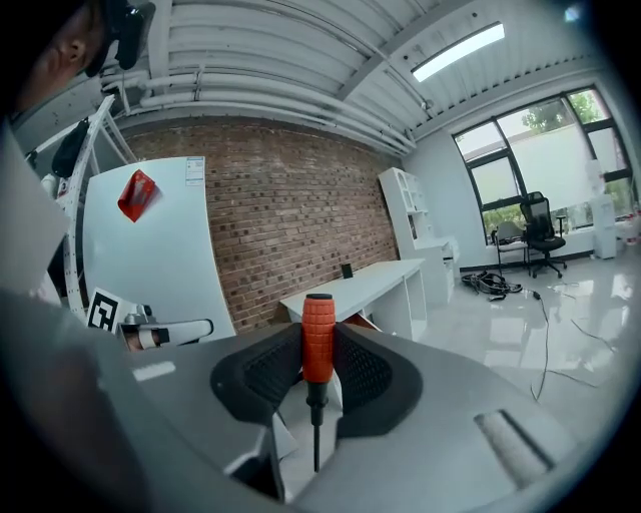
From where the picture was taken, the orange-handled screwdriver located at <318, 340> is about 0.10 meters away.
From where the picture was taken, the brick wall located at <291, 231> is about 1.29 meters away.
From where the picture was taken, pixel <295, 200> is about 1.35 meters away.
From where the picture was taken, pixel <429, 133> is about 2.13 meters away.
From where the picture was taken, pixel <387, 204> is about 2.18 meters away.
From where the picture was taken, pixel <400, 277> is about 1.04 meters away.
